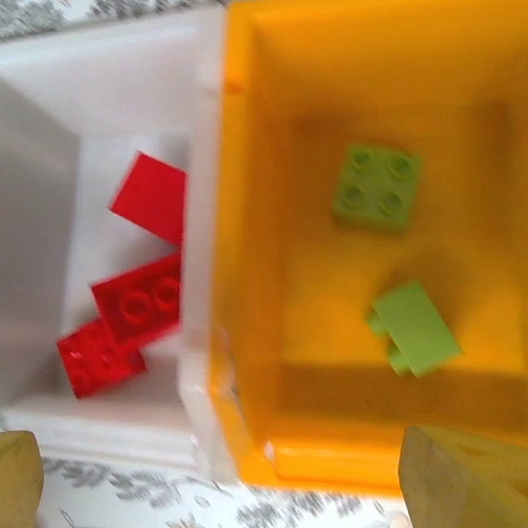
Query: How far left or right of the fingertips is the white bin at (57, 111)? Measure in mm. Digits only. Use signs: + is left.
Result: 80
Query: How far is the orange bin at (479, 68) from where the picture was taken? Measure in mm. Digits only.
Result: 194
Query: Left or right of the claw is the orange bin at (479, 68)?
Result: right
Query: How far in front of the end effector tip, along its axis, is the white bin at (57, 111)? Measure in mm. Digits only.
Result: 191
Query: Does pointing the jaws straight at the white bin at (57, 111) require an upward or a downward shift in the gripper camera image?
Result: up
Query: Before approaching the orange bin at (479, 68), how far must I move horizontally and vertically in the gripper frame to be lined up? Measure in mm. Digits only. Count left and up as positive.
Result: (-105, 60)
